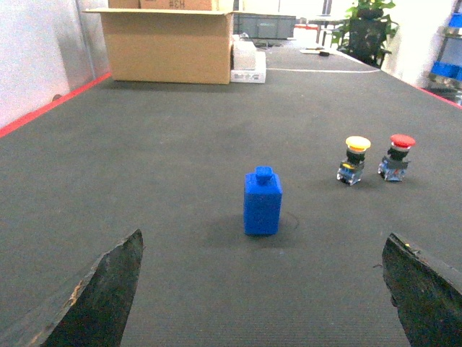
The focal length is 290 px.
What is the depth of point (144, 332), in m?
0.29
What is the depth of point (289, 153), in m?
0.63
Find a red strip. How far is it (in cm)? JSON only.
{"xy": [29, 117], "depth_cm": 80.3}
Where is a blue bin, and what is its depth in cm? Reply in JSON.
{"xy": [263, 188], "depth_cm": 37.3}
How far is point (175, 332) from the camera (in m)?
0.29
